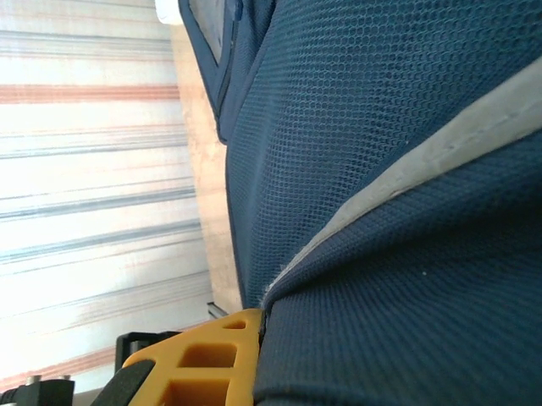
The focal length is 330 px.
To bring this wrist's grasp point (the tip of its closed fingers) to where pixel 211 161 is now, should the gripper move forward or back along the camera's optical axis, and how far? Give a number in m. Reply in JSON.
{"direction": "forward", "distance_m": 0.453}

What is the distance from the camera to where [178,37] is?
0.622 m

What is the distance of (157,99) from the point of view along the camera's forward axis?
0.718 metres

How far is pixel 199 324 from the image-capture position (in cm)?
73.1

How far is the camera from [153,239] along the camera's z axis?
70.0 centimetres

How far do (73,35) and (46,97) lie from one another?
14.0 cm

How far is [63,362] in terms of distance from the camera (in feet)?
2.044

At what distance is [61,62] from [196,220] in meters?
0.413

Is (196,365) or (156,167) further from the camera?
(156,167)

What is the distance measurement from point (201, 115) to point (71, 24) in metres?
0.373

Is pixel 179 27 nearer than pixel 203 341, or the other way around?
pixel 203 341

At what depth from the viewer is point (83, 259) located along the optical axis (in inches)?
25.43

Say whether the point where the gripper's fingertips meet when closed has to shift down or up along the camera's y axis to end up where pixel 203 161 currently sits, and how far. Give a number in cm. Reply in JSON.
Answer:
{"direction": "up", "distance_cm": 10.8}

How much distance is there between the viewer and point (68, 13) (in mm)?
658

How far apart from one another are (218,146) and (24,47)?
46.4 centimetres

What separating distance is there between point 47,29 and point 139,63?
17.3 cm

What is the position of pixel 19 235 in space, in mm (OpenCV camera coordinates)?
(-468, 62, 606)

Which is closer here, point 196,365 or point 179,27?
point 196,365

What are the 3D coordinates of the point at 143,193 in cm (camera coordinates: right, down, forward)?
(-27.2, -1.9, 69.7)

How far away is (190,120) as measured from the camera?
63.1cm

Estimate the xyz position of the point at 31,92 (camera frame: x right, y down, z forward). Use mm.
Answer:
(-460, -210, 626)

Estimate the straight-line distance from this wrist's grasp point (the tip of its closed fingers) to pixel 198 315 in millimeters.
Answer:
692

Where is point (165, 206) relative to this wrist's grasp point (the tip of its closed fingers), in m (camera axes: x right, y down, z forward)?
(-0.232, -0.026, 0.620)

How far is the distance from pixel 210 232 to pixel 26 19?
1.769 feet

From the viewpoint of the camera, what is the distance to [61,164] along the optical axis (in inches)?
25.16
